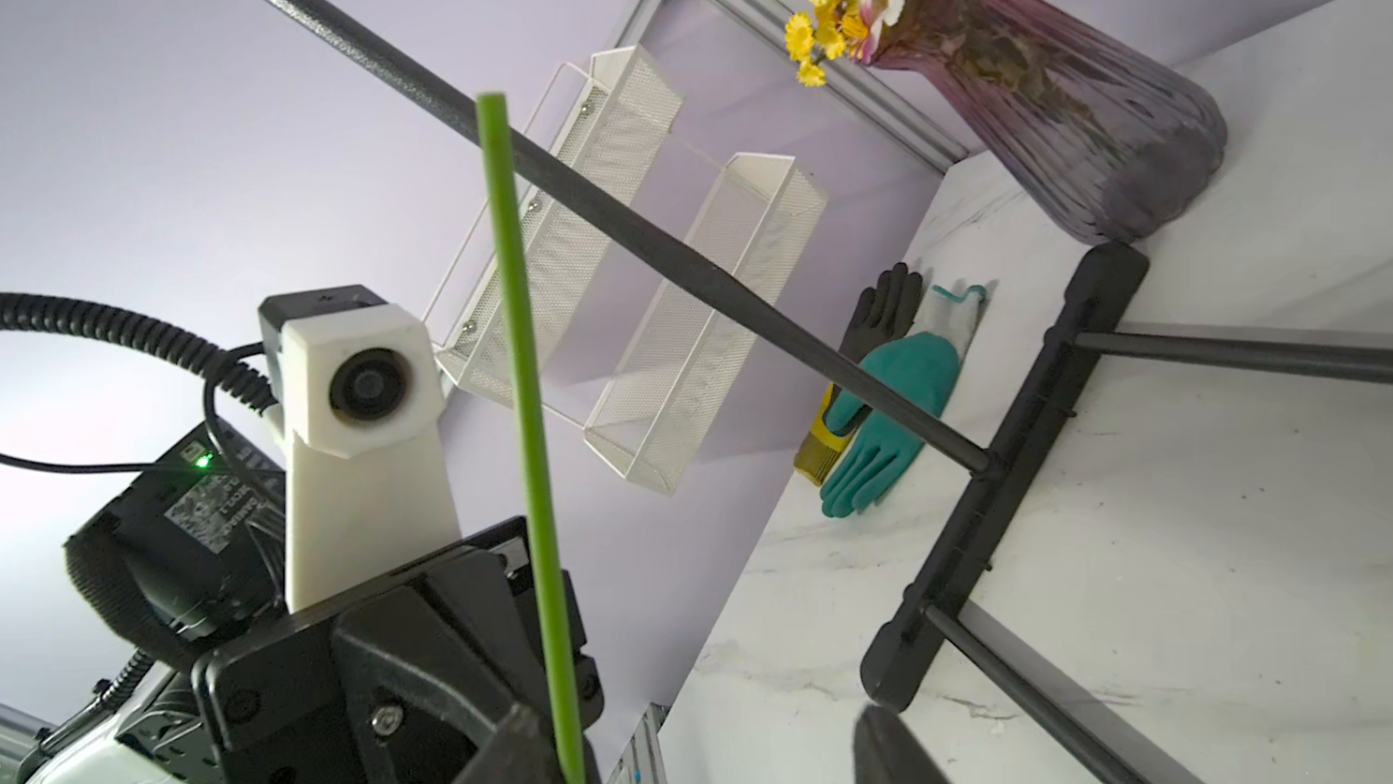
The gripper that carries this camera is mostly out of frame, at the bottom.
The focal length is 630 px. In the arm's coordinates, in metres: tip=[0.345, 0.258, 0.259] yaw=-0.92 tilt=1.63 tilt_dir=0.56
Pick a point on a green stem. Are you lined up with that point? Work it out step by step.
Green stem: at (492, 110)
Where the gripper would land if lowered straight down: below the picture
Offset right in the picture ≈ 0.052 m
Offset up in the picture ≈ 0.040 m
Picture right, in the arm's axes = (cos(yaw), sin(yaw)) = (cos(-0.92), sin(-0.92)) = (0.606, -0.796)
Picture up, in the arm's axes = (-sin(yaw), cos(yaw)) = (0.796, 0.606)
Move = offset right × picture right + offset up × picture up = 0.052 × (0.606, -0.796) + 0.040 × (0.796, 0.606) = (0.063, -0.017) m
New position = tip + move = (0.345, 0.258) + (0.063, -0.017) = (0.408, 0.241) m
Length of the move = √(0.063² + (-0.017)²) = 0.065 m
Lined up (within 0.02 m)? 0.065 ≥ 0.02, so no
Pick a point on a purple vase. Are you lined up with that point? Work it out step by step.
Purple vase: at (1105, 129)
Where the gripper would land if lowered straight down: below the picture
Offset right in the picture ≈ 0.207 m
Offset up in the picture ≈ 0.335 m
Picture right, in the arm's axes = (cos(yaw), sin(yaw)) = (cos(-0.92), sin(-0.92)) = (0.606, -0.796)
Picture up, in the arm's axes = (-sin(yaw), cos(yaw)) = (0.796, 0.606)
Move = offset right × picture right + offset up × picture up = 0.207 × (0.606, -0.796) + 0.335 × (0.796, 0.606) = (0.392, 0.038) m
New position = tip + move = (0.345, 0.258) + (0.392, 0.038) = (0.737, 0.296) m
Length of the move = √(0.392² + 0.038²) = 0.394 m
Lined up (within 0.02 m)? 0.394 ≥ 0.02, so no
